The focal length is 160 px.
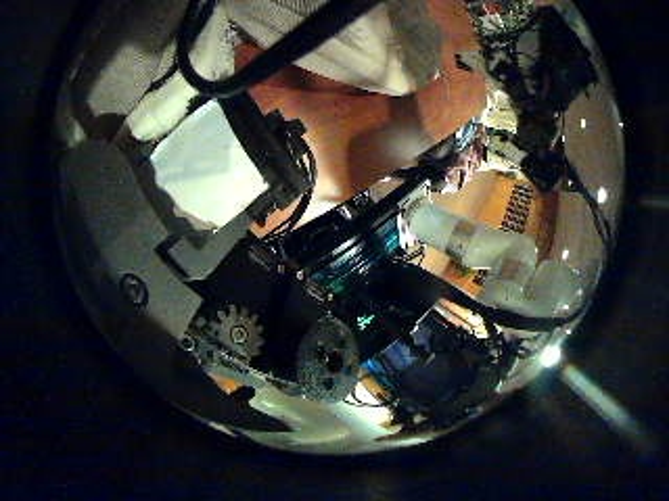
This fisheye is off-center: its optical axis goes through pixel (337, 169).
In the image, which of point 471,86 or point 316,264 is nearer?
point 316,264

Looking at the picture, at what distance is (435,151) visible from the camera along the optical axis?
0.61 meters

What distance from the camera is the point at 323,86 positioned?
15.4 centimetres

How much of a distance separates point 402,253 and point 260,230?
397 mm

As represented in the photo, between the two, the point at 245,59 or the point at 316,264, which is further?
the point at 316,264

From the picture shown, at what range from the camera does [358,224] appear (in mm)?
313

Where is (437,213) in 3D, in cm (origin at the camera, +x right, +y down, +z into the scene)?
(22.9, 10.2, 31.3)

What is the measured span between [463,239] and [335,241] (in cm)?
25.5

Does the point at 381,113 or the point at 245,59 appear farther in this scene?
the point at 381,113

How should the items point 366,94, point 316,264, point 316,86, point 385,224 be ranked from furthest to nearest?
1. point 385,224
2. point 316,264
3. point 366,94
4. point 316,86

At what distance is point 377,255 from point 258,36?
43.5 cm

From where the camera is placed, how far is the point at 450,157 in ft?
2.11

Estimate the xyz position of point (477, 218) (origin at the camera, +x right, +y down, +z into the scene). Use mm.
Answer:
(4201, 1470, 3566)

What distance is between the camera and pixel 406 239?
37.0cm

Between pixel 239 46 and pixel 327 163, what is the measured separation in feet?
0.49

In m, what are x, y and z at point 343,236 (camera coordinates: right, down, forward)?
(0.014, 0.134, 0.298)

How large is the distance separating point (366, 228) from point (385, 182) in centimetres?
107.9

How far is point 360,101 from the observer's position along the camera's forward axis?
0.589 ft

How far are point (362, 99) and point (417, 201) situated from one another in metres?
0.29

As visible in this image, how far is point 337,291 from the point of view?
311 millimetres

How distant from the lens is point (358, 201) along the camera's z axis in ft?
1.11

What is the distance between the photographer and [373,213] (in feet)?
1.06

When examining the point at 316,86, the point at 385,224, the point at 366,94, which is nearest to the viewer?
the point at 316,86
